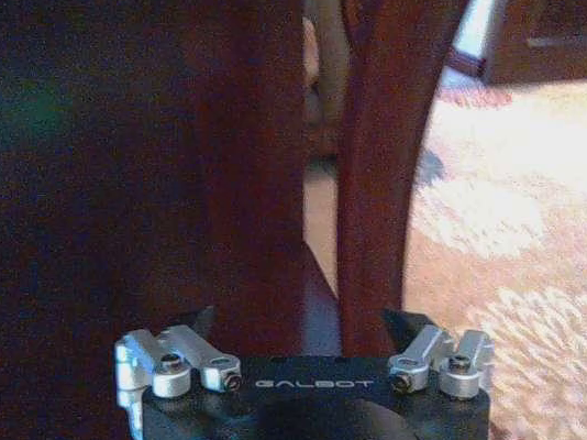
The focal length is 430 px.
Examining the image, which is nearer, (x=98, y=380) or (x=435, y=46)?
(x=435, y=46)

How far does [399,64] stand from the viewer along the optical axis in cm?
31.0

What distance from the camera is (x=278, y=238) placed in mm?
815

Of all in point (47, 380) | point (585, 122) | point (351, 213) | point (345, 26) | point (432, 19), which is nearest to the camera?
point (432, 19)

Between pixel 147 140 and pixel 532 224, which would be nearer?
pixel 147 140

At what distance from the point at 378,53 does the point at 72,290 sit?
2.220ft

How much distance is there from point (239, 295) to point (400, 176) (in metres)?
0.462

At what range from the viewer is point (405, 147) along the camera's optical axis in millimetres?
366

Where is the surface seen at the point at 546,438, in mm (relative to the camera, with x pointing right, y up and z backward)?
(370, -319, -636)

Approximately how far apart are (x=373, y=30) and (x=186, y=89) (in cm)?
42.7

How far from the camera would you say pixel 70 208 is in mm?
678

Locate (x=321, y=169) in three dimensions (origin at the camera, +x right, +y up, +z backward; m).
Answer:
(0.080, 0.145, -1.245)

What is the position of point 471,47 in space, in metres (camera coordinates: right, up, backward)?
(0.781, 0.759, -1.908)

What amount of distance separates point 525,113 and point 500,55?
34.0cm

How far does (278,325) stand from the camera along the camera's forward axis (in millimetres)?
719

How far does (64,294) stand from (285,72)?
1.760 ft

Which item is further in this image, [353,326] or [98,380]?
[98,380]

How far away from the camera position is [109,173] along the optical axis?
68.1 centimetres

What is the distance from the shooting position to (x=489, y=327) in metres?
0.801

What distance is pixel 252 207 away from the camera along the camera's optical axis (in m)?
0.773

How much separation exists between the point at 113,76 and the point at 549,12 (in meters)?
1.770

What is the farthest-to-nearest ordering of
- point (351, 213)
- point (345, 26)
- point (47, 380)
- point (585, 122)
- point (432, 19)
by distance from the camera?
1. point (585, 122)
2. point (345, 26)
3. point (47, 380)
4. point (351, 213)
5. point (432, 19)

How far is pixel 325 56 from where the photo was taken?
1027 millimetres
